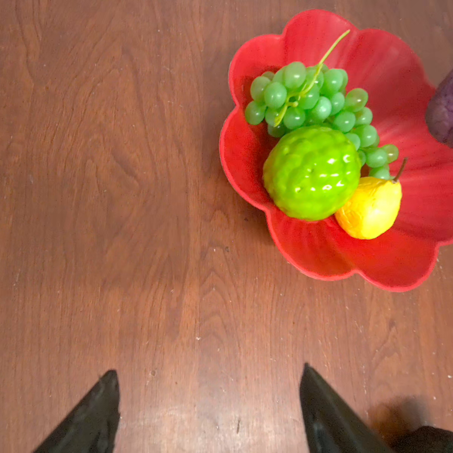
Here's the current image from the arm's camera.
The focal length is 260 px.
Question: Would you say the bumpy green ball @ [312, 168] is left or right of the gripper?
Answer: right

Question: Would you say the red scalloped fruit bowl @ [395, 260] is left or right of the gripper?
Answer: right

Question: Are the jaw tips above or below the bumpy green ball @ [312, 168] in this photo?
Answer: Below.

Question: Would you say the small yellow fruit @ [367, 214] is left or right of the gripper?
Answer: right

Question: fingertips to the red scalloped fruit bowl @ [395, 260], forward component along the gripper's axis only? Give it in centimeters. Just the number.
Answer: 13.5

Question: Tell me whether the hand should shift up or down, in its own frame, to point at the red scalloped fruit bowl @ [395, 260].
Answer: down

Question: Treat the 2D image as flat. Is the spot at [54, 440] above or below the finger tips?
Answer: Below.

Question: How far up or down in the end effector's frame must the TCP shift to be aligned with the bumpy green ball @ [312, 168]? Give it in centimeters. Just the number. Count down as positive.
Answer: -4.0

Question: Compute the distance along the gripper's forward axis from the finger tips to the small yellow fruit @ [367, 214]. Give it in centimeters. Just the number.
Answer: 14.9

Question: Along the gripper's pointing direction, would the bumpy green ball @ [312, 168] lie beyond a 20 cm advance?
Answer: No.

